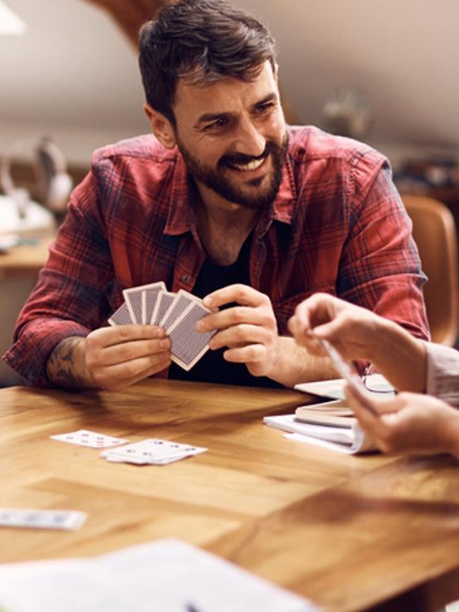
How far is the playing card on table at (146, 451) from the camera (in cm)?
187.8
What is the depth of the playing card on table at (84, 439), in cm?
195.5
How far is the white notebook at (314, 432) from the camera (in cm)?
197.1
